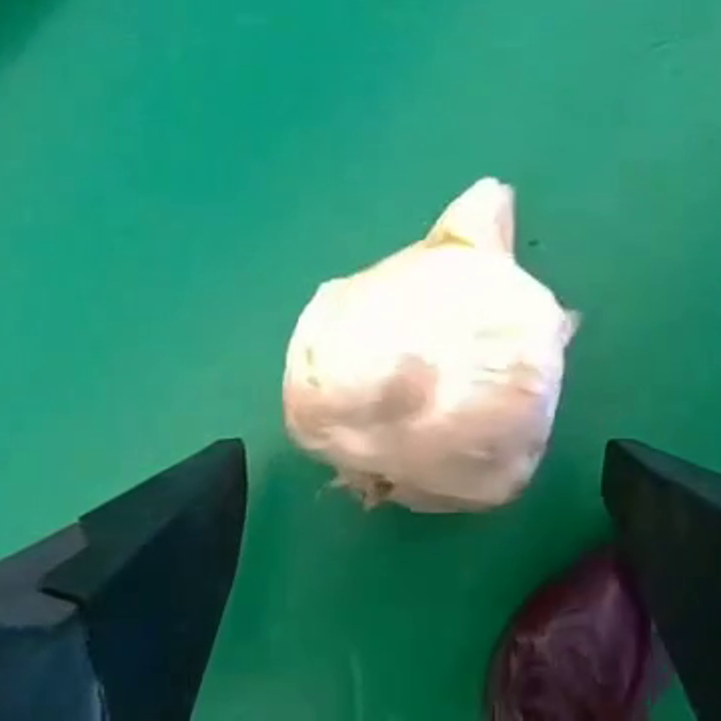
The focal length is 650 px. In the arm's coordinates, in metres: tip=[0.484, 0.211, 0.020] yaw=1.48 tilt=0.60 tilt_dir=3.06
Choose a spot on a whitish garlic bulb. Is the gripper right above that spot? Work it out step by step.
Whitish garlic bulb: at (427, 391)
Spot straight below the gripper: (427, 479)
Offset right in the picture ≈ -0.001 m
Offset up in the picture ≈ 0.011 m
Picture right, in the arm's axes = (cos(yaw), sin(yaw)) = (cos(1.48), sin(1.48)) = (0.091, 0.996)
Picture up, in the arm's axes = (-sin(yaw), cos(yaw)) = (-0.996, 0.091)
Move = offset right × picture right + offset up × picture up = -0.001 × (0.091, 0.996) + 0.011 × (-0.996, 0.091) = (-0.011, 0.000) m
Target = tip + move = (0.484, 0.211) + (-0.011, 0.000) = (0.473, 0.211) m
Distance to move = √((-0.011)² + 0.000²) = 0.011 m
Lined up (within 0.02 m)? 0.011 < 0.02, so yes
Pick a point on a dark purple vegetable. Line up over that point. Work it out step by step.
Dark purple vegetable: at (573, 645)
Spot straight below the gripper: (427, 479)
Offset right in the picture ≈ 0.023 m
Offset up in the picture ≈ -0.026 m
Picture right, in the arm's axes = (cos(yaw), sin(yaw)) = (cos(1.48), sin(1.48)) = (0.091, 0.996)
Picture up, in the arm's axes = (-sin(yaw), cos(yaw)) = (-0.996, 0.091)
Move = offset right × picture right + offset up × picture up = 0.023 × (0.091, 0.996) + (-0.026) × (-0.996, 0.091) = (0.028, 0.021) m
Target = tip + move = (0.484, 0.211) + (0.028, 0.021) = (0.512, 0.232) m
Distance to move = √(0.028² + 0.021²) = 0.035 m
Lined up already (within 0.02 m)? 0.035 ≥ 0.02, so no
